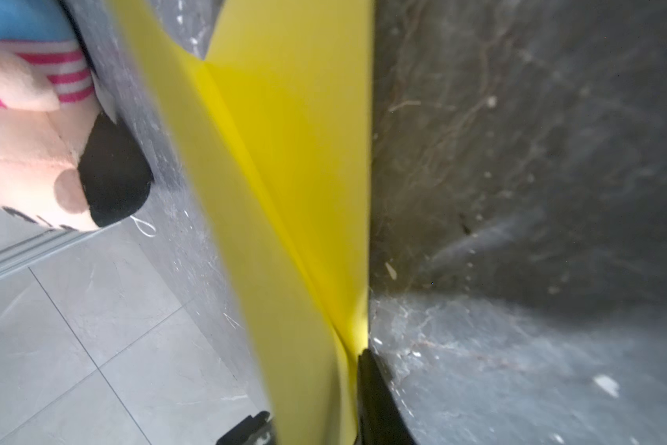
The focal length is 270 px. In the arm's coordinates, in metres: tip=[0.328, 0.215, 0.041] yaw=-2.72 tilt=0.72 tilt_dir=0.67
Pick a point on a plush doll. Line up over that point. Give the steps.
Plush doll: pixel (28, 136)
Spot straight below the gripper: (382, 304)
Offset right in the picture ≈ -0.237 m
Offset up in the picture ≈ 0.029 m
Picture right, in the arm's axes = (cos(yaw), sin(yaw)) = (cos(-2.72), sin(-2.72)) = (-0.912, -0.409)
Picture up, in the arm's axes = (-sin(yaw), cos(yaw)) = (0.409, -0.912)
Move = offset right × picture right + offset up × picture up = -0.237 × (-0.912, -0.409) + 0.029 × (0.409, -0.912) = (0.228, 0.070) m
Goal = tip + move = (0.328, 0.215) + (0.228, 0.070) = (0.556, 0.285) m
Length of the move = √(0.228² + 0.070²) = 0.239 m
Lined up before moving (within 0.02 m)? 0.239 ≥ 0.02, so no
